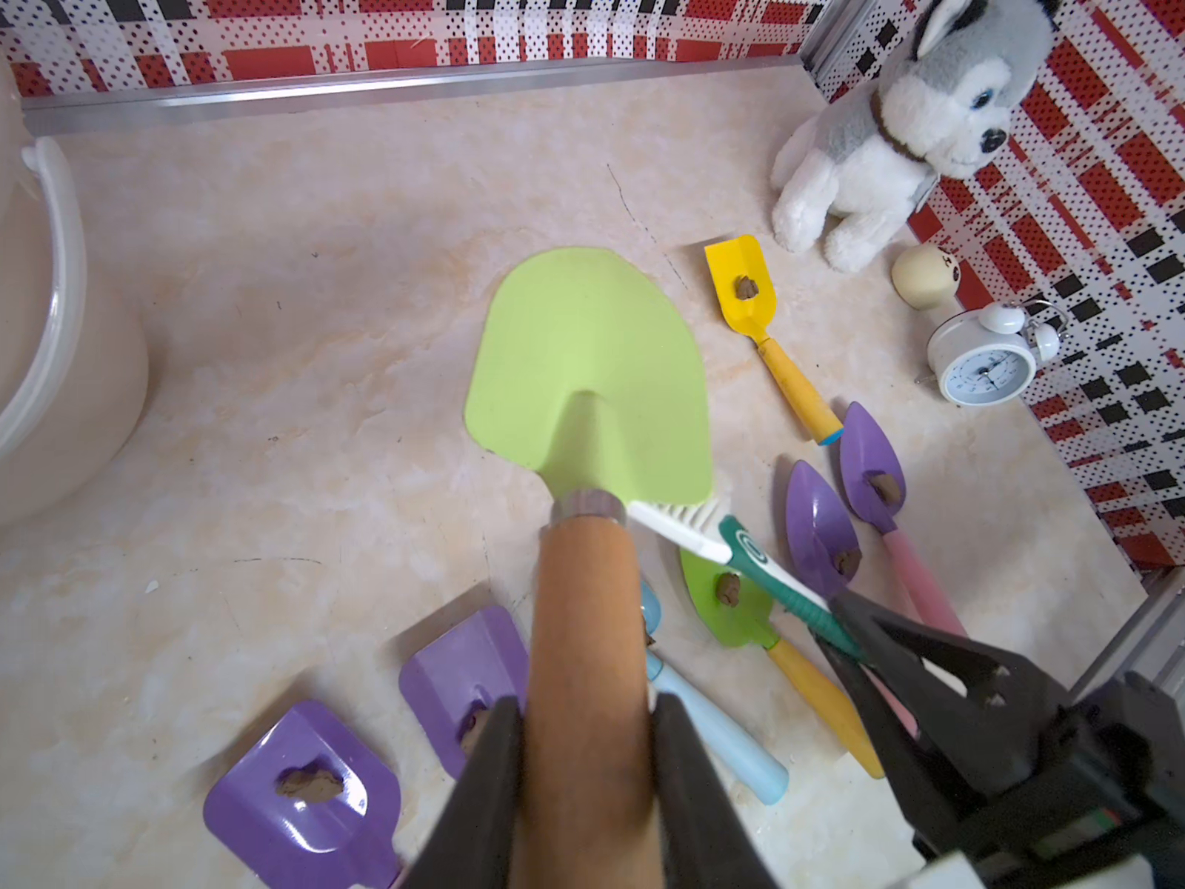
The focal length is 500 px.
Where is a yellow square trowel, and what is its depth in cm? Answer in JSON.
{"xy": [746, 294], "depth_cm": 47.8}
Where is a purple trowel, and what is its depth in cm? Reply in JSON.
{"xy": [306, 841], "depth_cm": 26.5}
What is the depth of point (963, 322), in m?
0.48
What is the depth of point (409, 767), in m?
0.29
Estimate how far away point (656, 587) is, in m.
0.37
